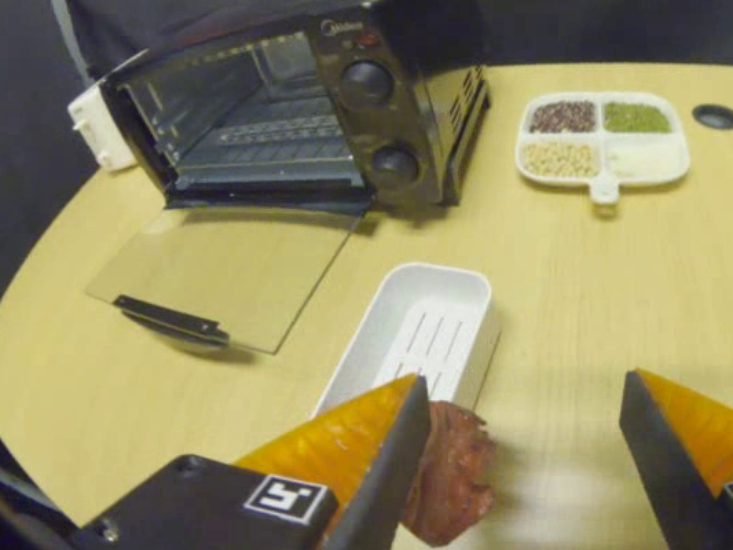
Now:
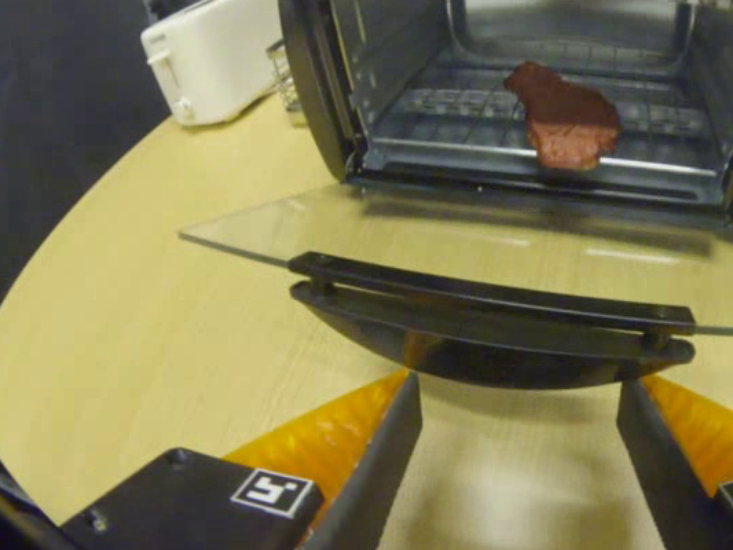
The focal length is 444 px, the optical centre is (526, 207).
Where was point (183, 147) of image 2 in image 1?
[110, 187]
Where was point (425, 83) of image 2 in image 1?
[232, 121]
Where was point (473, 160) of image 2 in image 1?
[230, 177]
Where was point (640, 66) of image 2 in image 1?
hidden
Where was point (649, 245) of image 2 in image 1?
[330, 225]
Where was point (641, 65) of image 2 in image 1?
hidden
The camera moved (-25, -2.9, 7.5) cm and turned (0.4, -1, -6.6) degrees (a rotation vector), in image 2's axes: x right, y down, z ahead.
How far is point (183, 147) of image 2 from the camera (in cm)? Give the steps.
In image 1: (110, 187)
Lens distortion: too large to triangulate
Depth ≈ 41.3 cm
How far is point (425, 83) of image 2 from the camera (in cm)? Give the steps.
In image 1: (232, 121)
Lens distortion: too large to triangulate
Depth ≈ 37.4 cm
